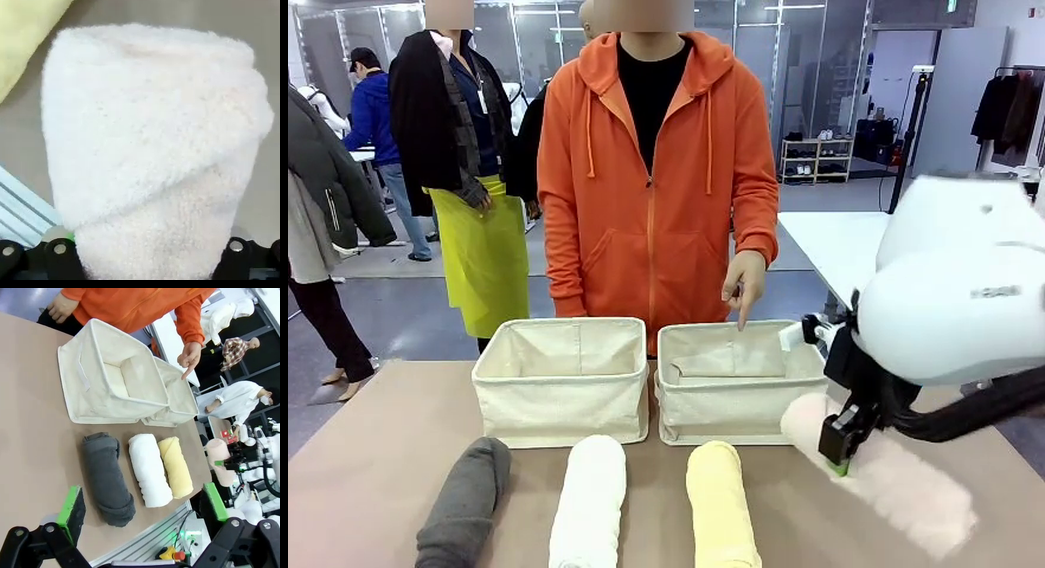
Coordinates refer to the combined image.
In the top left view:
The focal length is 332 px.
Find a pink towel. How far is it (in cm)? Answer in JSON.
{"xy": [151, 163], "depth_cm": 8.5}
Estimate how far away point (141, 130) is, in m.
0.086
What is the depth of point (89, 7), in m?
0.264
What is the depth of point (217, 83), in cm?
9.1
